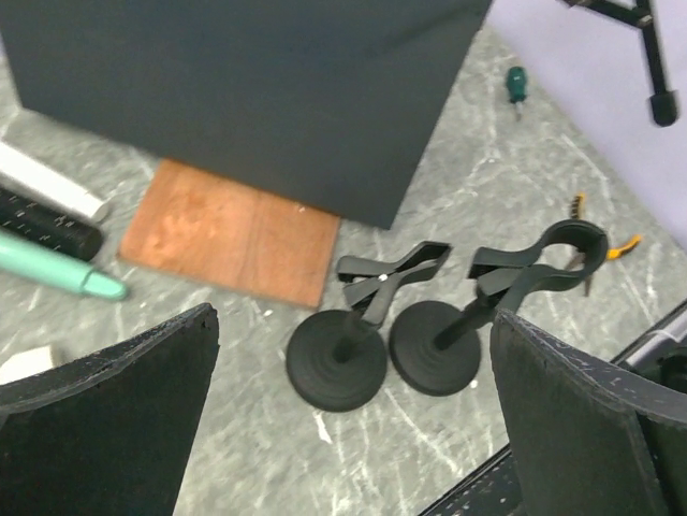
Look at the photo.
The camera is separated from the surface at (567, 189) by 26.6 inches.
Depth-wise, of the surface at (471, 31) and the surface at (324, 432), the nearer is the surface at (471, 31).
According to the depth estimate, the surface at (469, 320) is 15.7 inches from the camera.
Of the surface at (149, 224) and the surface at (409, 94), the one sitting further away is the surface at (149, 224).
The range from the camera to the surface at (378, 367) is 19.4 inches.
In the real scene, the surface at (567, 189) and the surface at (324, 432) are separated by 19.6 inches, point to point.
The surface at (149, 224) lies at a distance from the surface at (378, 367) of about 11.6 inches.
